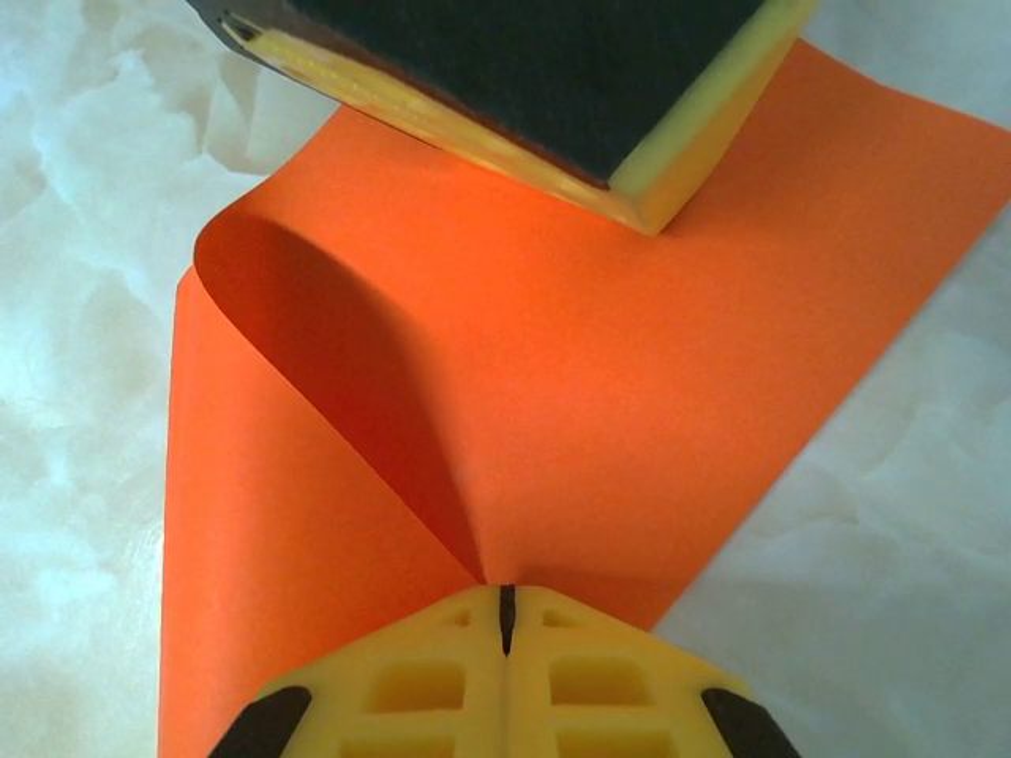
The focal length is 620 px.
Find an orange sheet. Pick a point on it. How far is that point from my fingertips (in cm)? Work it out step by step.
Where the fingertips would meet: pixel (509, 620), depth ≈ 9.3 cm
Orange sheet: pixel (447, 382), depth ≈ 10.2 cm
Ahead = object depth − fingertip depth = 10.2 − 9.3 = 0.9 cm
Right of the fingertips ≈ -1.0 cm
Down from the fingertips ≈ -3.6 cm
Straight-line distance = √(ahead² + right² + down²) = √(0.9² + (-1.0)² + (-3.6)²) = 3.8 cm
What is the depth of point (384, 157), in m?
0.109
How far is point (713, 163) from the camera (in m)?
0.089
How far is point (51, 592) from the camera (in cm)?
10.9
